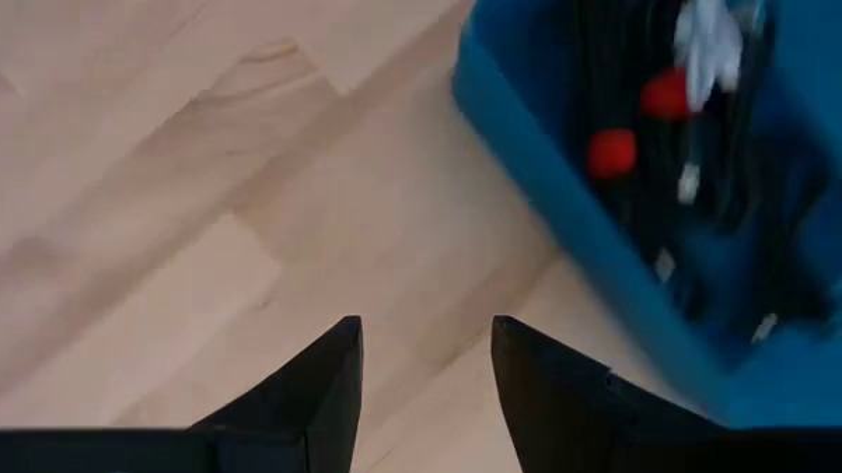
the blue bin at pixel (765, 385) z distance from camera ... 26.1 centimetres.
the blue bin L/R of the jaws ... Right.
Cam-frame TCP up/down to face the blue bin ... Down.
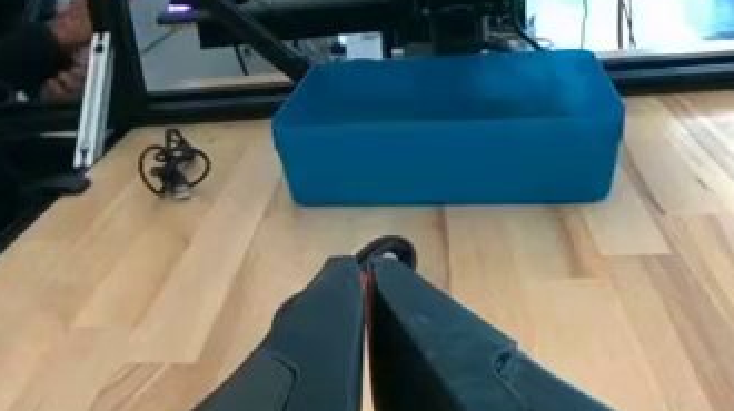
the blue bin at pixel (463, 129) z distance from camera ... 48.9 centimetres.
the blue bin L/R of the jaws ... Right.
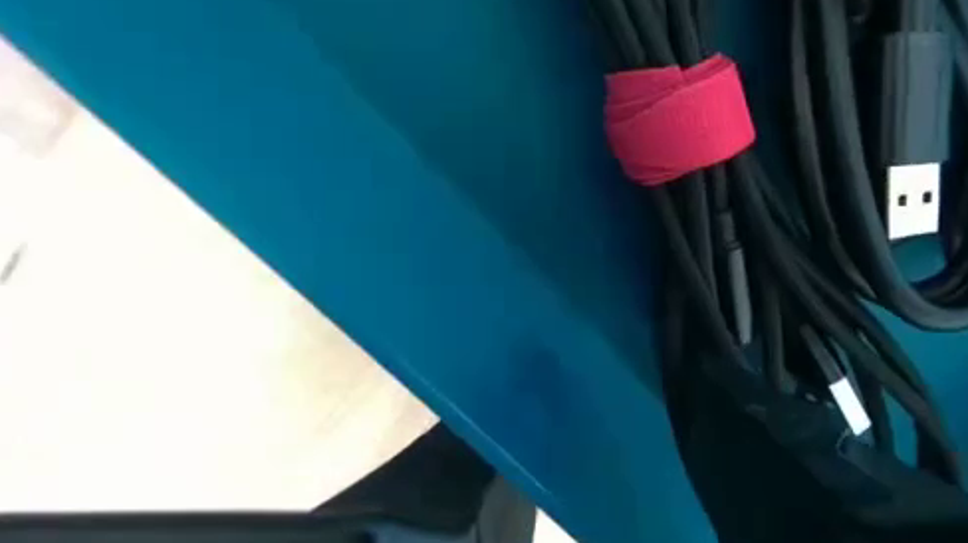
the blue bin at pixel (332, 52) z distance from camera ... 11.4 centimetres.
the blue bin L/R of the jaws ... Left.
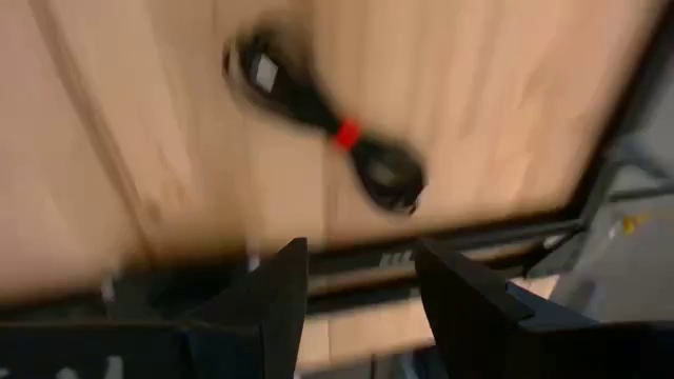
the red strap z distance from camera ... 25.1 centimetres.
